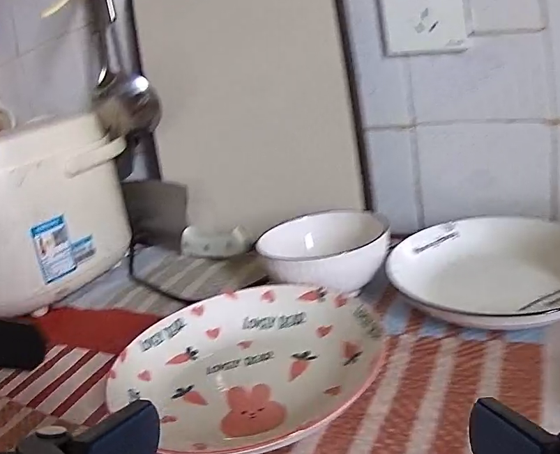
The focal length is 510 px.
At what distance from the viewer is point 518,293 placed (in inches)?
15.86

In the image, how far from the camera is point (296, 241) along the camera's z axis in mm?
505

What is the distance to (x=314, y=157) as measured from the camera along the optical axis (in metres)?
0.555

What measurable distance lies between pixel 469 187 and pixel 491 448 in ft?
1.518

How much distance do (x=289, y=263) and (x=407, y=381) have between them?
0.140 metres

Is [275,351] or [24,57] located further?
[24,57]

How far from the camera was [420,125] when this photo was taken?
1.761 ft

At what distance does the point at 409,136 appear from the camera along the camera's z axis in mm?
546

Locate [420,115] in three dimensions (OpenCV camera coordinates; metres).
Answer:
(0.148, -0.121, 0.534)

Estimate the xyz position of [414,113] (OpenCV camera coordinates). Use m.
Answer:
(0.142, -0.124, 0.535)

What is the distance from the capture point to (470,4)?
0.467 m

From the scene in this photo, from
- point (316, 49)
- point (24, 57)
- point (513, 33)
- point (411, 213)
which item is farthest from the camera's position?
point (24, 57)

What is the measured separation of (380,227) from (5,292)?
406 mm

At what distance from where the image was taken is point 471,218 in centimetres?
50.8

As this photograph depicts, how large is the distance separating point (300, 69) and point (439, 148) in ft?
0.561

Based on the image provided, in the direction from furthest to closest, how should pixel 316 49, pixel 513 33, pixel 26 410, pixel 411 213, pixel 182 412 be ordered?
pixel 411 213 > pixel 316 49 > pixel 513 33 > pixel 26 410 > pixel 182 412

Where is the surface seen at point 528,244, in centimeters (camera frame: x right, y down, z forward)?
(24.0, 1.2, 46.4)

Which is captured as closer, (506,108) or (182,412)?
(182,412)

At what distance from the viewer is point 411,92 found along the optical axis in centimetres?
52.8

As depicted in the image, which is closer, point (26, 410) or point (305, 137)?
point (26, 410)

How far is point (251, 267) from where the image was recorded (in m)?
0.571

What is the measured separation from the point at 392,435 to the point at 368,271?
0.556ft

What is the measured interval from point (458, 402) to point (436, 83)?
34.1cm
